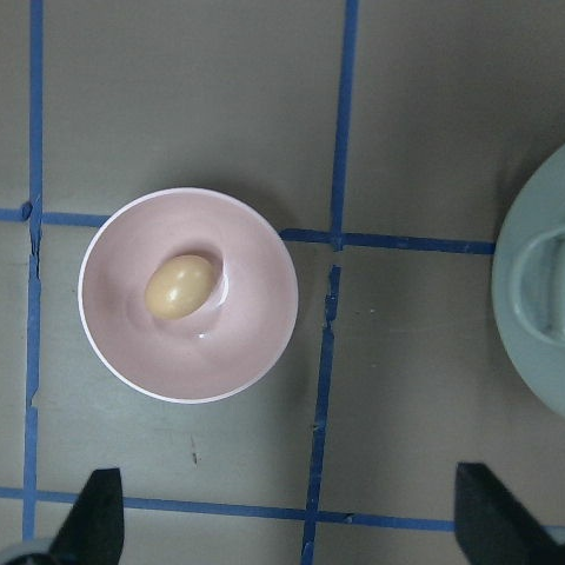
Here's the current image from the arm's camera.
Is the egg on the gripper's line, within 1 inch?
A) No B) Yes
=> A
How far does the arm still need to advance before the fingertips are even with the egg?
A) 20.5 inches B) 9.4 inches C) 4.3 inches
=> B
